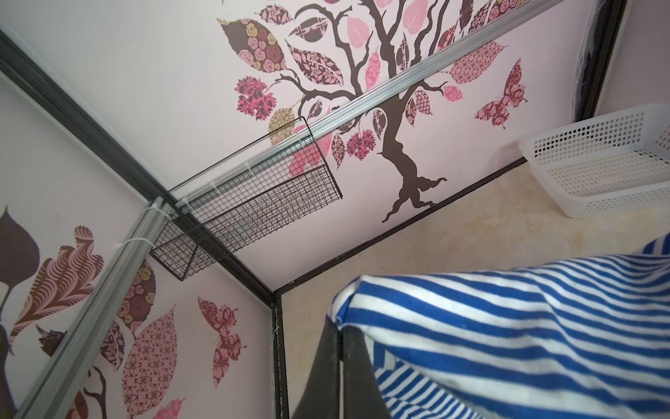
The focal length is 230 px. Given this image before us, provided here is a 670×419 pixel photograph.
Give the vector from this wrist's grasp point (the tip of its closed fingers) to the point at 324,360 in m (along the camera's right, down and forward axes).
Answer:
(-0.004, -0.006, -0.025)

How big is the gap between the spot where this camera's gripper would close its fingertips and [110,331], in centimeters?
43.5

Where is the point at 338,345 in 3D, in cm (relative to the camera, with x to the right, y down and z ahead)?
(0.1, 4.4, 7.7)

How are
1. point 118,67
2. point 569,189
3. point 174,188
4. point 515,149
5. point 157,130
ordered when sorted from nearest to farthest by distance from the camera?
point 118,67 < point 157,130 < point 174,188 < point 569,189 < point 515,149

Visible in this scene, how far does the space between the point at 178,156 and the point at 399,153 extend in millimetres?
571

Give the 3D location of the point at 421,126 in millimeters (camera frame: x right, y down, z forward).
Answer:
(241, -204, 668)

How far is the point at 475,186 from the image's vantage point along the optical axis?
755 millimetres

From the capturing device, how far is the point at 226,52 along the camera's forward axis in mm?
456

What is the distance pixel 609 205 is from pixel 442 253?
38.3cm

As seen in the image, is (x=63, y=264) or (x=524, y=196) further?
(x=524, y=196)

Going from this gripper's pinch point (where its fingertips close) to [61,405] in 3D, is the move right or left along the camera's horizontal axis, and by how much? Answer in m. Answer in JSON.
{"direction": "left", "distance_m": 0.309}

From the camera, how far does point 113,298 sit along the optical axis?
348 millimetres

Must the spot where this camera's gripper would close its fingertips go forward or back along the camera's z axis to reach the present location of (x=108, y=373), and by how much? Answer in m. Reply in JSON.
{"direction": "forward", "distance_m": 0.226}

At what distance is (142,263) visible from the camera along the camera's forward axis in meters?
0.437

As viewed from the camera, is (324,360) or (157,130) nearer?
(324,360)

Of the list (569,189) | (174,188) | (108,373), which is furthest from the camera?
(569,189)

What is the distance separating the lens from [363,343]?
0.078m

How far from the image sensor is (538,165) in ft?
2.079

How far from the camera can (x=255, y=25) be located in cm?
44.5

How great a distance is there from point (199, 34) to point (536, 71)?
86.4 cm

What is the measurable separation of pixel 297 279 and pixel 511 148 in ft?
2.757

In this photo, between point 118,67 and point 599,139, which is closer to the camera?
point 118,67

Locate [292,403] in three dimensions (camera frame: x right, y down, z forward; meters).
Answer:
(-0.102, 0.437, 0.545)

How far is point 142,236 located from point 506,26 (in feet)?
2.999

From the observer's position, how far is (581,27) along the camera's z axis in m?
0.638

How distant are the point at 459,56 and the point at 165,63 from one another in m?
0.653

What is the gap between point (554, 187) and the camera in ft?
1.916
